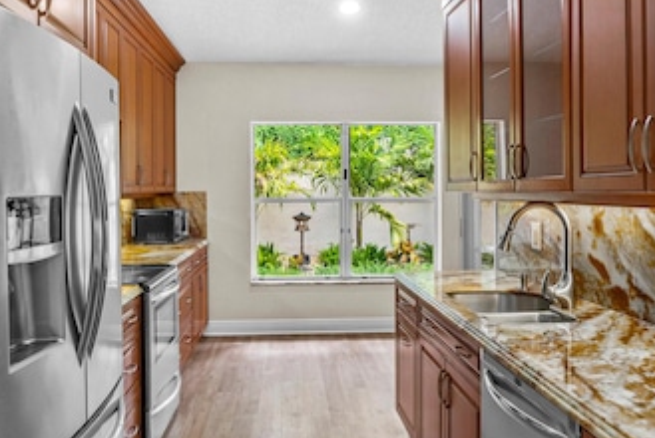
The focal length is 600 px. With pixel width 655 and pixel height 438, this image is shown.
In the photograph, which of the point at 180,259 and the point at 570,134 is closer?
the point at 570,134

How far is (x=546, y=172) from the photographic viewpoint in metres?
2.14

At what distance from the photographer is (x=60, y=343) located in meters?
1.61

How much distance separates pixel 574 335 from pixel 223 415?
2563 mm

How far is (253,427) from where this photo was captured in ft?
12.0

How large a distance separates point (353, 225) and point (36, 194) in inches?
184

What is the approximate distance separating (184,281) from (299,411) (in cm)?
129

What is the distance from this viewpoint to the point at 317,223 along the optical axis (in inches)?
237

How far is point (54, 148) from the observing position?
1551 millimetres

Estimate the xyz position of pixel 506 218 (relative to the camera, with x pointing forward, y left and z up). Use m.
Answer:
(3.29, -1.00, 0.01)

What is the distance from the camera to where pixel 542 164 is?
85.4 inches

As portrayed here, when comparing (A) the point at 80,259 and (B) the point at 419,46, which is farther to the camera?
(B) the point at 419,46

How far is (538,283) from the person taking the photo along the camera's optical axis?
2.79 m

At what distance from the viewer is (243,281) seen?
5.88 meters

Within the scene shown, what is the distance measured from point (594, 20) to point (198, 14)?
3252 millimetres

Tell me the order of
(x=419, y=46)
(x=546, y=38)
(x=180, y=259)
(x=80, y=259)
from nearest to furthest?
(x=80, y=259)
(x=546, y=38)
(x=180, y=259)
(x=419, y=46)

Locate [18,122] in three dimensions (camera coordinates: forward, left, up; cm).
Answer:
(138, 71, 22)

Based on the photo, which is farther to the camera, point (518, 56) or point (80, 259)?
point (518, 56)

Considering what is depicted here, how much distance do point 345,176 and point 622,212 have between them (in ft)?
12.7

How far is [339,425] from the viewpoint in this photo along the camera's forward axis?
367cm

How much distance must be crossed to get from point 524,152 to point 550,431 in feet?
3.86

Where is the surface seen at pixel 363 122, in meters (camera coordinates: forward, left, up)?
(5.92, -0.36, 0.98)

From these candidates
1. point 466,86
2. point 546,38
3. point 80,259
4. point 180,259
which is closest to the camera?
point 80,259
